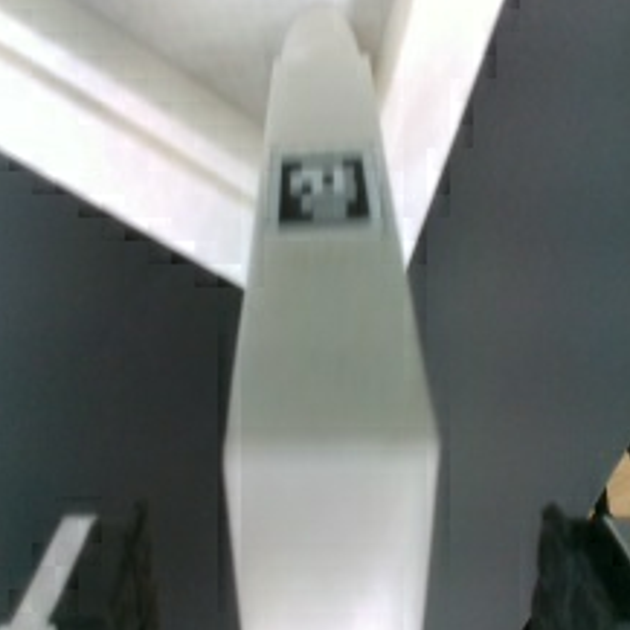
**Between pixel <614, 193> and pixel <315, 271>, which is further from where the shot was taken? Answer in JSON.**
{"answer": "pixel <614, 193>"}

**Tell me: pixel <245, 431> or pixel <587, 198>, which is nearer the camera? Answer in JSON.**
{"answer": "pixel <245, 431>"}

**Based on this photo, what's the distance between pixel <245, 431> and pixel <587, 198> in millimeters? Answer in JSON.**
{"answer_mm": 193}

**Report the depth value at pixel <230, 355>. I need it in millimeters. Answer in JSON.**
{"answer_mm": 230}

**Report the depth value at pixel <39, 448>. I need it in millimeters. Answer in JSON.**
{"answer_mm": 247}

**Check whether the distance from the camera to pixel <599, 349> is below 100 mm. Answer in JSON.**
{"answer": false}

